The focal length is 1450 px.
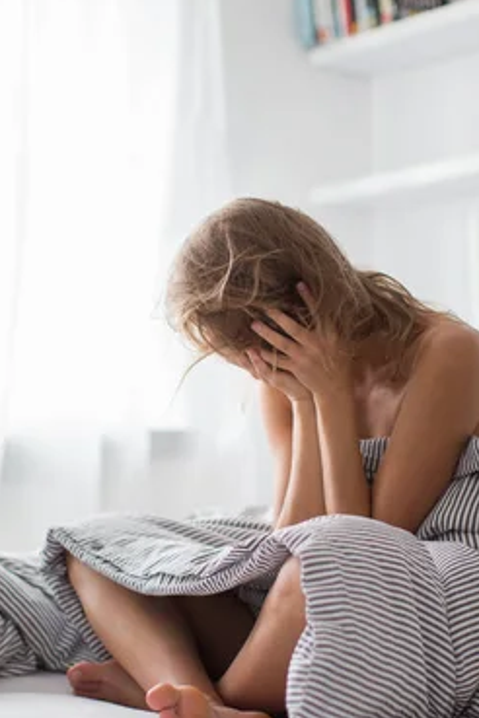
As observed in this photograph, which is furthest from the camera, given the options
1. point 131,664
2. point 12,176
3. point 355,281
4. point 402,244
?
point 402,244

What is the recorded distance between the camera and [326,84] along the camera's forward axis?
11.3 feet

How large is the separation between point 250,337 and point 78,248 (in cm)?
128

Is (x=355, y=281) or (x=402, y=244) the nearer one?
(x=355, y=281)

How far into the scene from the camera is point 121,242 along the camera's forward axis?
3021mm

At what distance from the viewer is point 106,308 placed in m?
2.98

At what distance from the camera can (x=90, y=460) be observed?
2.93 metres

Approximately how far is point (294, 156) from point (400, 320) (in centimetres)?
165

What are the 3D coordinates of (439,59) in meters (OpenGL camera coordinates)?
(0.45, 0.68, -3.31)

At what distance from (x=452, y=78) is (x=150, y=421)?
40.7 inches

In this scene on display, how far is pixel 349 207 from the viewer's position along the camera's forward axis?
11.3 ft

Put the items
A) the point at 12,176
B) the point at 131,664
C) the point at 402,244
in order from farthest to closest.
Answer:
the point at 402,244 > the point at 12,176 > the point at 131,664

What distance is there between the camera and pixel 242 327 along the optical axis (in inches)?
67.8

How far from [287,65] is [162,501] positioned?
3.47ft

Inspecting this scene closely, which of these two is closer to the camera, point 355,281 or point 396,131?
point 355,281

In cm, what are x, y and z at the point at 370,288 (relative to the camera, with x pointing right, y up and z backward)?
(16, 9, -183)

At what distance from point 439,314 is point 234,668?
0.59 m

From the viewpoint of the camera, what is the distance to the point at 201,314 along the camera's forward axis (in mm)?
1676

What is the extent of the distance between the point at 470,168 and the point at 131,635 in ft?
5.61

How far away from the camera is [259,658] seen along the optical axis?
1.36 metres

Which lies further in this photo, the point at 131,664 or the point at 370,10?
the point at 370,10

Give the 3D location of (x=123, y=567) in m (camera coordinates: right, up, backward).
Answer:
(-0.12, -0.22, -1.55)

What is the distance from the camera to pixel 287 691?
4.19 feet
